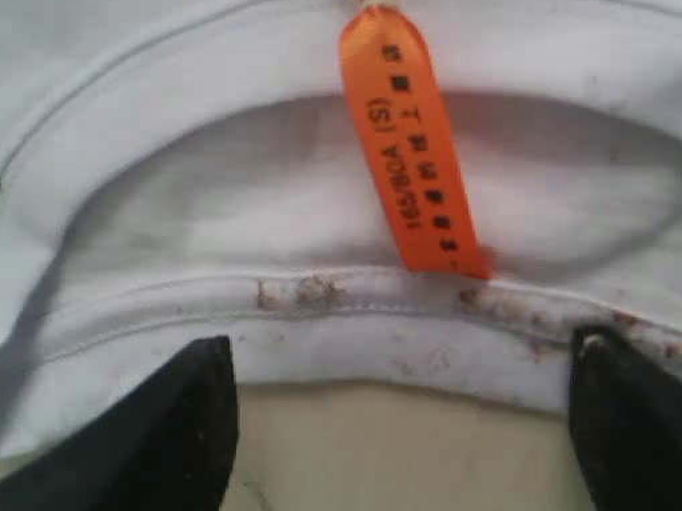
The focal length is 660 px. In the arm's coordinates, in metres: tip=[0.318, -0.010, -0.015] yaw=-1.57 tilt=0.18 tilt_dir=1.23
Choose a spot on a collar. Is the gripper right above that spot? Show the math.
Collar: at (369, 318)
Spot straight below the gripper: (409, 361)
Gap right in the image ≈ -0.008 m
Gap up in the image ≈ 0.008 m
Image right, in the arm's axes = (cos(yaw), sin(yaw)) = (cos(-1.57), sin(-1.57)) = (0.001, -1.000)
Image up, in the arm's axes = (-sin(yaw), cos(yaw)) = (1.000, 0.001)
Move = gap right · image right + gap up · image up = -0.008 · (0.001, -1.000) + 0.008 · (1.000, 0.001) = (0.008, 0.008) m
Target = tip + move = (0.318, -0.010) + (0.008, 0.008) = (0.326, -0.002) m
Distance to move = √(0.008² + 0.008²) = 0.011 m
Lined up (within 0.02 m)? 0.011 < 0.02, so yes
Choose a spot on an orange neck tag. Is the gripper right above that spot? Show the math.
Orange neck tag: at (410, 143)
Spot straight below the gripper: (409, 361)
Gap right in the image ≈ 0.001 m
Gap up in the image ≈ 0.045 m
Image right, in the arm's axes = (cos(yaw), sin(yaw)) = (cos(-1.57), sin(-1.57)) = (0.001, -1.000)
Image up, in the arm's axes = (-sin(yaw), cos(yaw)) = (1.000, 0.001)
Move = gap right · image right + gap up · image up = 0.001 · (0.001, -1.000) + 0.045 · (1.000, 0.001) = (0.045, -0.001) m
Target = tip + move = (0.318, -0.010) + (0.045, -0.001) = (0.363, -0.011) m
Distance to move = √(0.045² + (-0.001)²) = 0.045 m
Lined up (within 0.02 m)? 0.045 ≥ 0.02, so no
